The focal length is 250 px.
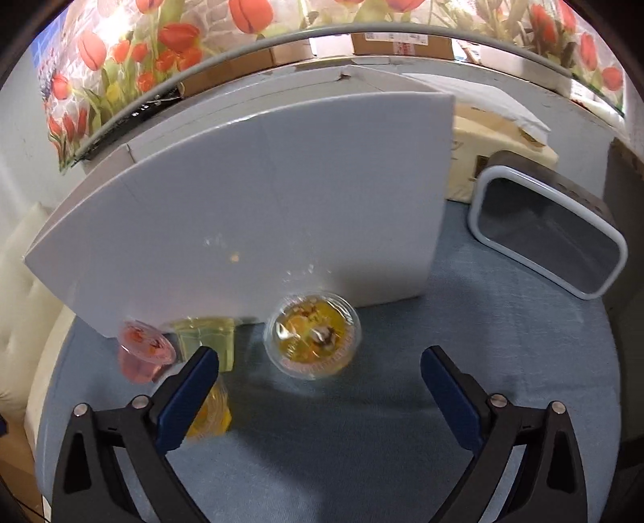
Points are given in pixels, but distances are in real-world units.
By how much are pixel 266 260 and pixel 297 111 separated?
0.219ft

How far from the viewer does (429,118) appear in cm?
6.4

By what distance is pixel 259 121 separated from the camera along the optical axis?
0.063m

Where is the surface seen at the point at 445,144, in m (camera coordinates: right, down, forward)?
(0.046, -0.048, 0.071)

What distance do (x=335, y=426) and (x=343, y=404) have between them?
0.50 inches

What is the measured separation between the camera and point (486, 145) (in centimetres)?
14.2

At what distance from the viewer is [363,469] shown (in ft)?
0.308

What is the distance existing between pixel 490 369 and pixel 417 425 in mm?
53

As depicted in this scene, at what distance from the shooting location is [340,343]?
10.9cm

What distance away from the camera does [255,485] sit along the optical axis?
0.308ft

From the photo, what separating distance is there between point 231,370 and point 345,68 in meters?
0.287

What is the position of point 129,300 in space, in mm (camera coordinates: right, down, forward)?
(-121, 14, 124)

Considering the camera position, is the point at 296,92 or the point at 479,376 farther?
the point at 296,92

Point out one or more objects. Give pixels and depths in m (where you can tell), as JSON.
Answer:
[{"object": "blue tablecloth", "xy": [403, 463], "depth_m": 0.092}, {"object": "green jelly cup", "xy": [209, 338], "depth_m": 0.128}, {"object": "white box", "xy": [258, 209], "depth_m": 0.089}, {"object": "grey-rimmed container", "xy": [552, 237]}, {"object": "yellow jelly cup", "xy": [313, 336], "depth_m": 0.113}, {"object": "pink jelly cup", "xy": [143, 350], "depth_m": 0.127}]

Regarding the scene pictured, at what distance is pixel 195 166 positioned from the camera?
0.071 meters

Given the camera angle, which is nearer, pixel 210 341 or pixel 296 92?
pixel 210 341

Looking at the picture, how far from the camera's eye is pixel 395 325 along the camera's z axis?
14.1cm

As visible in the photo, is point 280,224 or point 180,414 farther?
point 280,224
